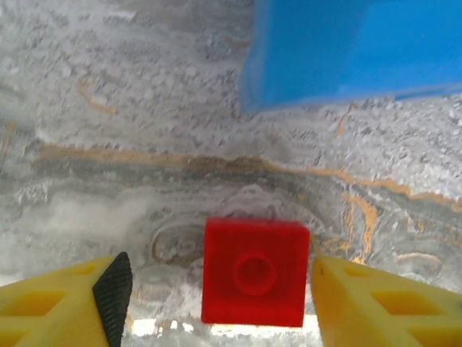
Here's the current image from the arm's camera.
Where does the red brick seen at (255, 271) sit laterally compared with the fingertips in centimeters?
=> About 1.1 centimetres right.
